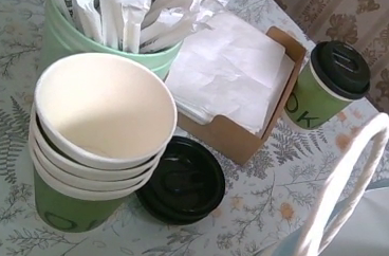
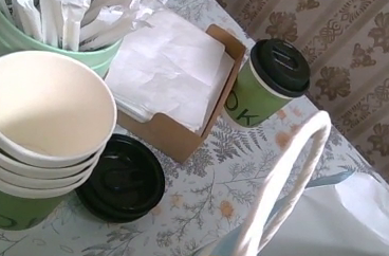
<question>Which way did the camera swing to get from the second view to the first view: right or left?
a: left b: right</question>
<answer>a: left</answer>
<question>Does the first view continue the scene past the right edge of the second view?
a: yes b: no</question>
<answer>b: no</answer>
